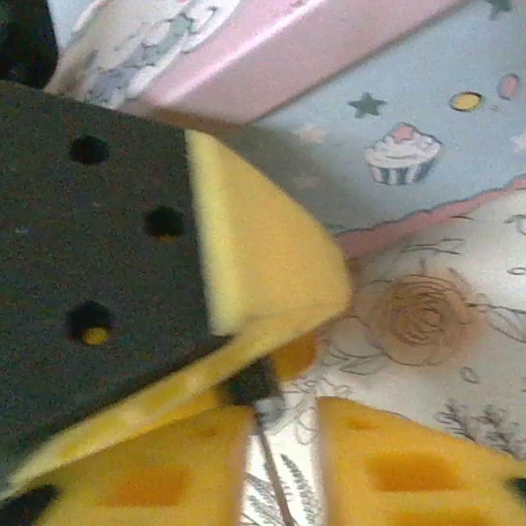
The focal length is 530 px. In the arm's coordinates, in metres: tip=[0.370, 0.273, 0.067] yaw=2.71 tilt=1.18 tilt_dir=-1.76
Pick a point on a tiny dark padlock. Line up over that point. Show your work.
Tiny dark padlock: pixel (253, 381)
Spot straight below the gripper: (281, 425)
Error right in the image ≈ -0.002 m
Error up in the image ≈ 0.007 m
Image right, in the arm's axes = (cos(yaw), sin(yaw)) = (cos(2.71), sin(2.71)) = (-0.908, 0.418)
Image up, in the arm's axes = (-sin(yaw), cos(yaw)) = (-0.418, -0.908)
Move = error right × image right + error up × image up = -0.002 × (-0.908, 0.418) + 0.007 × (-0.418, -0.908) = (-0.001, -0.007) m
New position = tip + move = (0.370, 0.273) + (-0.001, -0.007) = (0.369, 0.266) m
Distance to move = √((-0.001)² + (-0.007)²) = 0.007 m
Already lined up (within 0.02 m)? 0.007 < 0.02, so yes
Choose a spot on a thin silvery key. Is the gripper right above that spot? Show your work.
Thin silvery key: pixel (273, 475)
Spot straight below the gripper: (281, 425)
Error right in the image ≈ -0.030 m
Error up in the image ≈ 0.006 m (measured parallel to the ground, though from here the point appears below the landing spot)
Image right, in the arm's axes = (cos(yaw), sin(yaw)) = (cos(2.71), sin(2.71)) = (-0.908, 0.418)
Image up, in the arm's axes = (-sin(yaw), cos(yaw)) = (-0.418, -0.908)
Move = error right × image right + error up × image up = -0.030 × (-0.908, 0.418) + 0.006 × (-0.418, -0.908) = (0.025, -0.018) m
New position = tip + move = (0.370, 0.273) + (0.025, -0.018) = (0.395, 0.255) m
Distance to move = √(0.025² + (-0.018)²) = 0.031 m
Lined up (within 0.02 m)? 0.031 ≥ 0.02, so no
